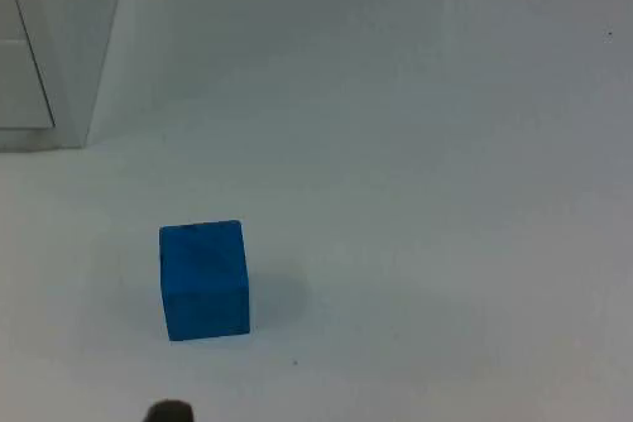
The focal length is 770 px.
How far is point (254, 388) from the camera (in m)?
0.44
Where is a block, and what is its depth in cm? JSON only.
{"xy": [205, 274], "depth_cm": 43.2}
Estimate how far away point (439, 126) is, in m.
0.57
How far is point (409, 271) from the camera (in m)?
0.49
